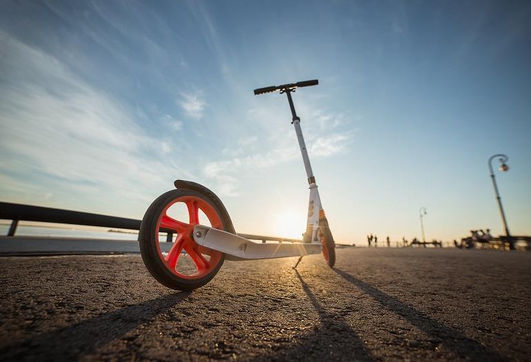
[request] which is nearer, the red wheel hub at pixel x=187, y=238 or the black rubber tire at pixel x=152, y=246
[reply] The black rubber tire is closer.
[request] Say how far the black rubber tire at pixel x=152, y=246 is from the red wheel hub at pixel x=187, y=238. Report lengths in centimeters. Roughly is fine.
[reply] Straight line: 10 centimeters.
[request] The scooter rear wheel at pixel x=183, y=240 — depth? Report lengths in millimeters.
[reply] I'd say 589 millimeters.
